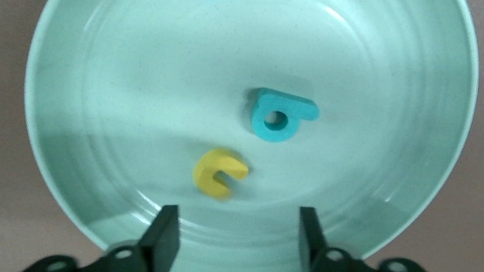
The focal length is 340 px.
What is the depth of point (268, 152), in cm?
17.9
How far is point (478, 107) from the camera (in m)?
0.194
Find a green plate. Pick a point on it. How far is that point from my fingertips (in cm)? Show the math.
Where the fingertips would meet: at (240, 224), depth: about 16.4 cm
Green plate: at (156, 21), depth: about 14.3 cm
Forward = object depth - fingertip depth = 14.3 - 16.4 = -2.1 cm
Right of the fingertips: about -3.5 cm
Down from the fingertips: about -9.4 cm
Distance = sqrt(forward^2 + right^2 + down^2) = sqrt((-2.1)^2 + (-3.5)^2 + (-9.4)^2) = 10.2 cm
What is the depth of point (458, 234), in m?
0.231
